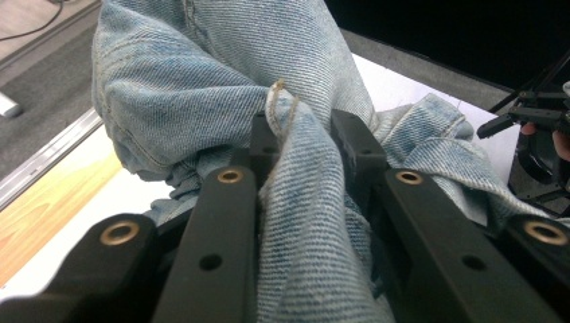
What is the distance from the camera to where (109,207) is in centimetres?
39.1

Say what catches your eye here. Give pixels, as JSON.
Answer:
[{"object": "denim", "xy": [202, 81]}]

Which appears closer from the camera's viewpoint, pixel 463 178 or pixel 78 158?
pixel 463 178

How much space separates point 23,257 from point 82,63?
134.2cm

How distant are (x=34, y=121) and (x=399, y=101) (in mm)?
1421

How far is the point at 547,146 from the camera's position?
29.30 inches

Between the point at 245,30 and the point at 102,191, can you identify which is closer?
the point at 245,30

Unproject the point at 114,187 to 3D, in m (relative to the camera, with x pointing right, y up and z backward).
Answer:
(-0.238, -0.036, -0.406)

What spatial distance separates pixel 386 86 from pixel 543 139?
54.9 cm

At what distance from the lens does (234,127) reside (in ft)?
0.362

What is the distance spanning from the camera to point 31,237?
1.219 feet

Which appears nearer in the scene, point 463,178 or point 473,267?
point 473,267

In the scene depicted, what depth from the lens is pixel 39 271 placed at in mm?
348

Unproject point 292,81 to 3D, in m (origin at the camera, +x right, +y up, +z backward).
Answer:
(0.003, 0.035, -0.127)

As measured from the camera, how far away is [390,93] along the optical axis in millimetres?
517

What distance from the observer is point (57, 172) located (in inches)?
16.54

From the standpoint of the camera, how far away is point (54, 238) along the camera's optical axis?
36.8 centimetres
